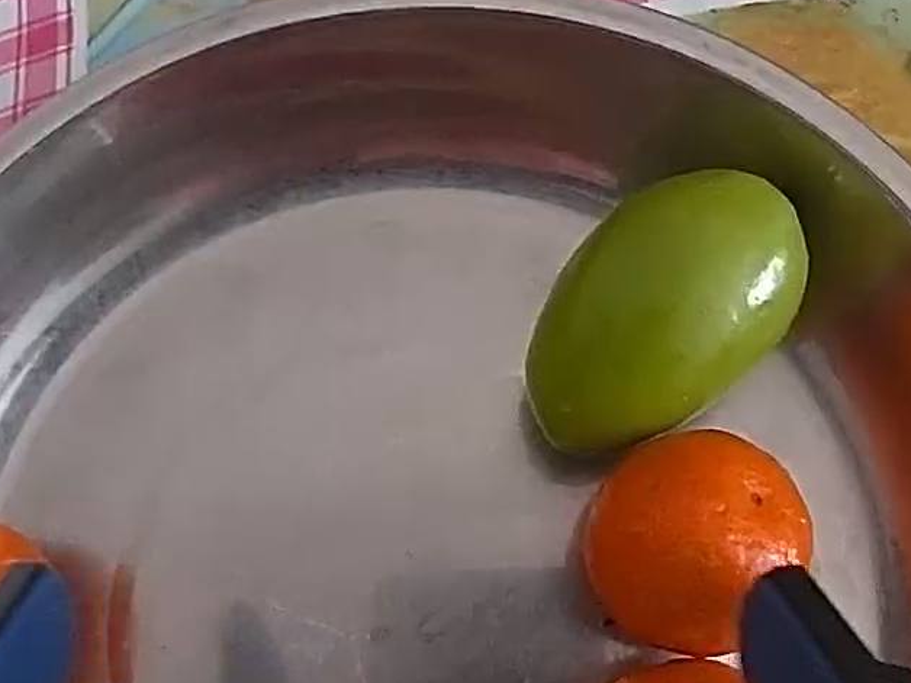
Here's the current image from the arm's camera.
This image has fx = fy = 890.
Is the green fruit at (683, 286) small enough across to fit a 7 cm opening?
(1) No
(2) Yes
Answer:
2
Distance, the green fruit at (683, 286) to the steel bowl at (208, 332)?
(1) 3.1 cm
(2) 1.8 cm
(3) 9.2 cm
(4) 5.4 cm
Answer:
3
Depth estimate for the small orange at (691, 515), please.
(1) 7.0 cm
(2) 12.7 cm
(3) 2.1 cm
(4) 3.8 cm
Answer:
2
How long is the green fruit at (683, 286) in reality?
(1) 0.6 cm
(2) 2.7 cm
(3) 1.2 cm
(4) 5.7 cm
Answer:
4
Give me the range from the camera to the steel bowl.
(1) 28.1 cm
(2) 45.1 cm
(3) 17.5 cm
(4) 10.9 cm
Answer:
3
Looking at this photo, what's the depth of the green fruit at (683, 286)?
(1) 7.1 cm
(2) 26.6 cm
(3) 13.8 cm
(4) 51.5 cm
Answer:
3
